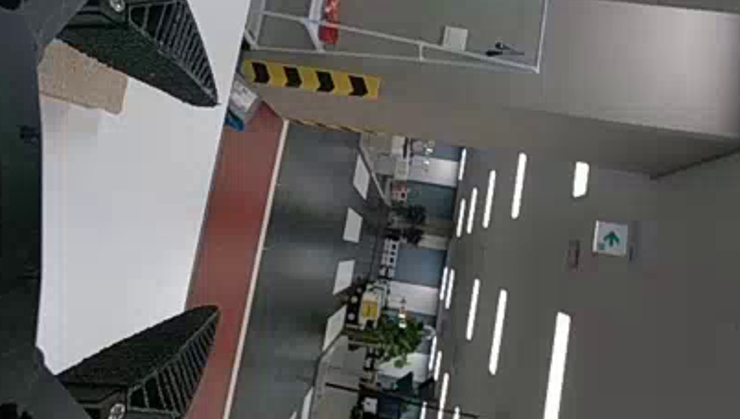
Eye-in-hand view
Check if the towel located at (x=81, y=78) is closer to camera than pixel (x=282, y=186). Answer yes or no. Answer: yes
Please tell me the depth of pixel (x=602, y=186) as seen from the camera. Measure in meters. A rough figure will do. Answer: Roughly 3.56 m from the viewpoint.
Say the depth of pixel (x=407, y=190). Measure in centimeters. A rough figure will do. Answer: It's about 1464 cm away.
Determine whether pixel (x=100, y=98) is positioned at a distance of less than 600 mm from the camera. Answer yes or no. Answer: yes
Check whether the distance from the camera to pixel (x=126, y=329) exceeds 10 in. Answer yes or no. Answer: yes
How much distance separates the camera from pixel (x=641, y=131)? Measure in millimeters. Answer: It's about 2080 mm away.
